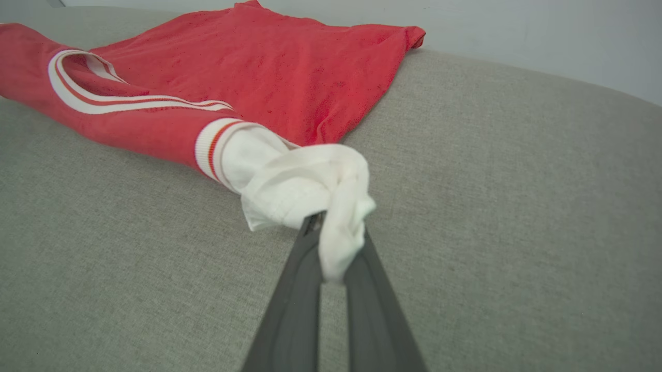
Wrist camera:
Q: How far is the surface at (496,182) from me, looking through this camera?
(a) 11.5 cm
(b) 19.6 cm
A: (b)
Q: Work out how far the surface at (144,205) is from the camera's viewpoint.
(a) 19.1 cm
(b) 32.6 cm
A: (a)
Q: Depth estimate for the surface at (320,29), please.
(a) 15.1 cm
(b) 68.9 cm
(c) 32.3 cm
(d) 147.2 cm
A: (c)
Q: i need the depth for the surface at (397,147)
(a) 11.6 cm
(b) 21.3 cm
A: (b)
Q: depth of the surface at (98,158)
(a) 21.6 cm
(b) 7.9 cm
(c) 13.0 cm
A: (a)
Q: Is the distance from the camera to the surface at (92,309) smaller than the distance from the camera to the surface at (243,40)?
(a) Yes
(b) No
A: (a)
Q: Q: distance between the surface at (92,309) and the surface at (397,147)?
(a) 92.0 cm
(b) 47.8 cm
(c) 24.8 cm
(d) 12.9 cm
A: (c)
